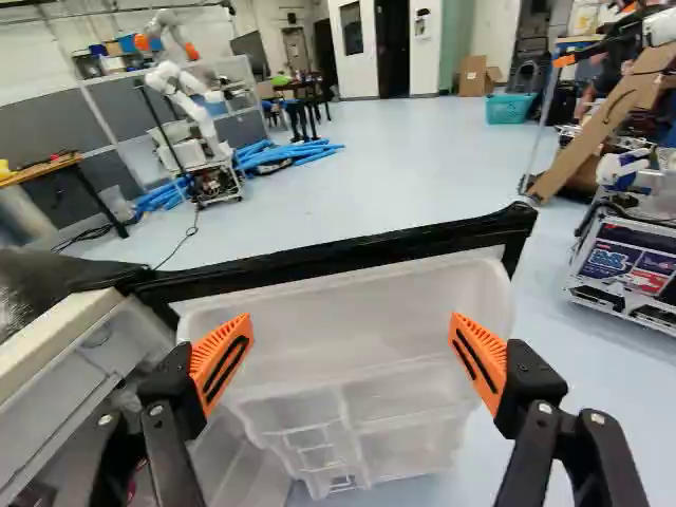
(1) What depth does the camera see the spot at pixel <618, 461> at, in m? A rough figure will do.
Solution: 0.08
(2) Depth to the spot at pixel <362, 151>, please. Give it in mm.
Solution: 3254
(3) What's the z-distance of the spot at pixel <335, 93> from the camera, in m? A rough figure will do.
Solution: 7.10
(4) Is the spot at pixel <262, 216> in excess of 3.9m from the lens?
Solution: Nope.
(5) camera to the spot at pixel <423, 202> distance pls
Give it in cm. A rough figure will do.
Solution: 203
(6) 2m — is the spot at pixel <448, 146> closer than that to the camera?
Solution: Nope.
